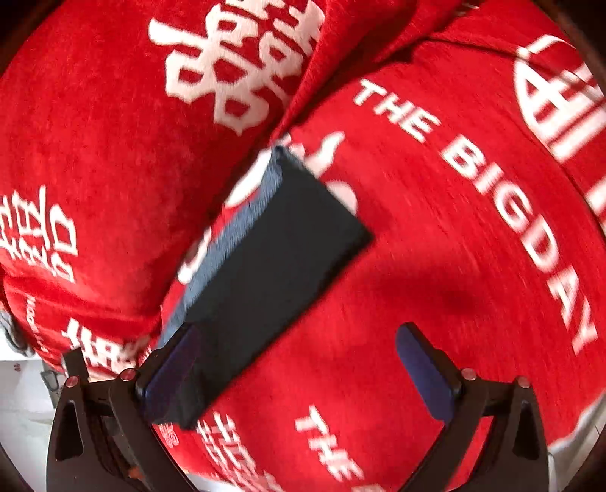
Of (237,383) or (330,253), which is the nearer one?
(330,253)

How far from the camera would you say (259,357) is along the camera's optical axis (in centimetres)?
24.9

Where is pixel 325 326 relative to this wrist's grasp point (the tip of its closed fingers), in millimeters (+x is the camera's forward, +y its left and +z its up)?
(72, -24, -26)

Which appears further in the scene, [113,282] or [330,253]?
[113,282]

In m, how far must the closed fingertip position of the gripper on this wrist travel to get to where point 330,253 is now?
0.075

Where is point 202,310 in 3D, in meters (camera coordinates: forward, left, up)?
(0.315, 0.138, -0.077)

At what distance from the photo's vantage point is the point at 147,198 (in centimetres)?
25.2

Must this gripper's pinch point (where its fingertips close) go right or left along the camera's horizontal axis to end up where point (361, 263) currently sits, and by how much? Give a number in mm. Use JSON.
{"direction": "right", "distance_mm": 52}

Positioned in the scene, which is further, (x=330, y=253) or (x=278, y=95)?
(x=278, y=95)

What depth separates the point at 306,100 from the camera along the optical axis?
227 millimetres

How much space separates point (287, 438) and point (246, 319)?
0.157 m

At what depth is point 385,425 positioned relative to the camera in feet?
0.505

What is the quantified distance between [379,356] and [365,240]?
96 mm

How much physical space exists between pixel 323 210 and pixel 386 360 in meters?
0.134

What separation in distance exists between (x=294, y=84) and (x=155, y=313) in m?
0.581

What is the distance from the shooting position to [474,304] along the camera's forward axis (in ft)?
0.418

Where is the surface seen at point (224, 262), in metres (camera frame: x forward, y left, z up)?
(0.286, 0.092, -0.007)

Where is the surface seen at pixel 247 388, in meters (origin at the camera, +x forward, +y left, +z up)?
(0.263, 0.064, -0.169)

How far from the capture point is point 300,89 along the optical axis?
21.3 cm

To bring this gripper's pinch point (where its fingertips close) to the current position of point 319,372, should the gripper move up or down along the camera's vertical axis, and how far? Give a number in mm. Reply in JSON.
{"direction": "down", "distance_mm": 72}

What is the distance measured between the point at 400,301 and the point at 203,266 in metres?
0.257

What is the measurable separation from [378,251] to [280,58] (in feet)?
0.723

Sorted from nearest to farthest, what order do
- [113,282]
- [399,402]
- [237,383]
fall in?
[399,402], [237,383], [113,282]

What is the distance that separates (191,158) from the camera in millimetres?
239

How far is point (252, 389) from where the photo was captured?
0.257 metres

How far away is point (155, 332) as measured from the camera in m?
0.565

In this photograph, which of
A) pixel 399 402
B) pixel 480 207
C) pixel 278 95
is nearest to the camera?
pixel 480 207
